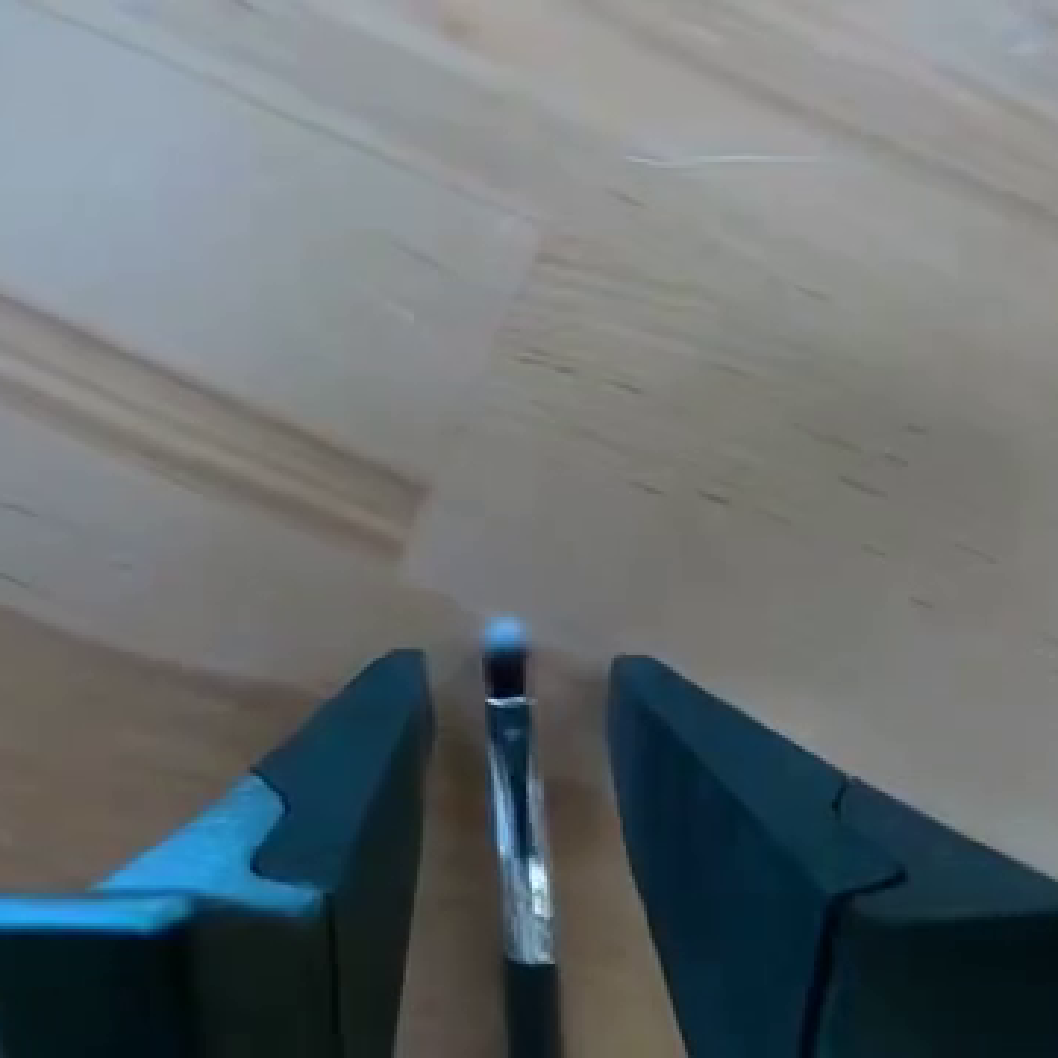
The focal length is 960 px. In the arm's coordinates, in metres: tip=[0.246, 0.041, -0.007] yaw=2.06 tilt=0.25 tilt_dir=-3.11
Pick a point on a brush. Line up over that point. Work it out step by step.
Brush: at (533, 985)
Going straight down, the gripper lands at: (532, 704)
Gap right in the image ≈ -0.001 m
Gap up in the image ≈ -0.031 m
Image right, in the arm's axes = (cos(yaw), sin(yaw)) = (cos(2.06), sin(2.06)) = (-0.470, 0.883)
Image up, in the arm's axes = (-sin(yaw), cos(yaw)) = (-0.883, -0.470)
Move = gap right × image right + gap up × image up = -0.001 × (-0.470, 0.883) + (-0.031) × (-0.883, -0.470) = (0.028, 0.014) m
Goal = tip + move = (0.246, 0.041) + (0.028, 0.014) = (0.274, 0.055) m
Length of the move = √(0.028² + 0.014²) = 0.031 m
Lined up before the move (within 0.02 m)? 0.031 ≥ 0.02, so no
